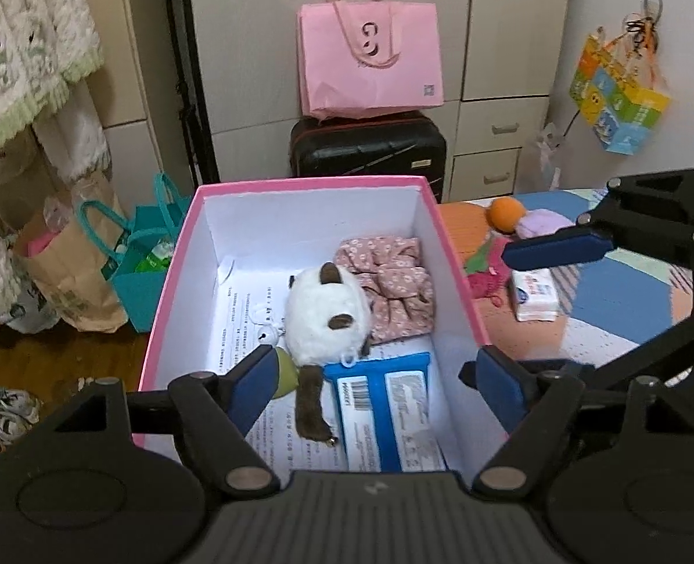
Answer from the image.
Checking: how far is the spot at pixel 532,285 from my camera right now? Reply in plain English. It's roughly 395 mm from the lens.
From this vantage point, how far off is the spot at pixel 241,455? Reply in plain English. Its depth is about 69 mm.
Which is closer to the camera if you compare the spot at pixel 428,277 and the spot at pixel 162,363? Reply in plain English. That would be the spot at pixel 162,363.
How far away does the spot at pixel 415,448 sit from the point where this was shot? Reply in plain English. 285 mm.
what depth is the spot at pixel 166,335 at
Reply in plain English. That's 268 mm.
